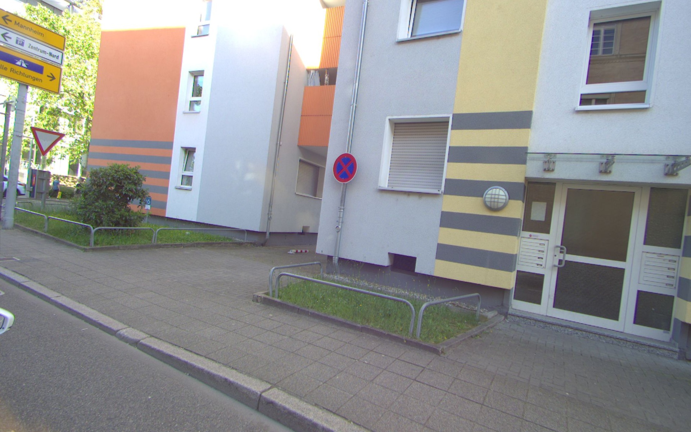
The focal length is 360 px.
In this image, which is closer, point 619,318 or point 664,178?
point 664,178

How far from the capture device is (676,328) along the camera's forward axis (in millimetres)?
4986

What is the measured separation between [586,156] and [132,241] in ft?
31.8

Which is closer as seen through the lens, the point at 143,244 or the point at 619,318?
the point at 619,318

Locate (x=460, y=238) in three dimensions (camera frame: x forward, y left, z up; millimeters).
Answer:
(6135, -1964, -219)

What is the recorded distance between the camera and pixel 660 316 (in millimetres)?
5122

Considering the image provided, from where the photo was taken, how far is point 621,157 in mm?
5083

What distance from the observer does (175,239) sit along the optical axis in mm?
9979

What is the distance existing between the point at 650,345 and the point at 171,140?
48.9ft

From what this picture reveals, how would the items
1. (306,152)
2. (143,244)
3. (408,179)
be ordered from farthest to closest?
1. (306,152)
2. (143,244)
3. (408,179)

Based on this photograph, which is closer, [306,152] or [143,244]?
[143,244]

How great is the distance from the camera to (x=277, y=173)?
12.4 metres

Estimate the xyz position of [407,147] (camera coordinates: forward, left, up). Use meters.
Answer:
(6.99, -1.20, 1.47)

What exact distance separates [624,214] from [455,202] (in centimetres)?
344

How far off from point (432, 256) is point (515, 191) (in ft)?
5.63

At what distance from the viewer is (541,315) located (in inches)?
229

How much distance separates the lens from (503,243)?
5795mm

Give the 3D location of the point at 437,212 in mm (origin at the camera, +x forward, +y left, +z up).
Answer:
(6340, -1620, 231)

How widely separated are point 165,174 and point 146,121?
247 centimetres

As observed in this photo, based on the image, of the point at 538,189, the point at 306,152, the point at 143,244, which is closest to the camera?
the point at 538,189

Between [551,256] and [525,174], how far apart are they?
1375mm

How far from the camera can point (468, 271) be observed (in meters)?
6.03

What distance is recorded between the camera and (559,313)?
225 inches
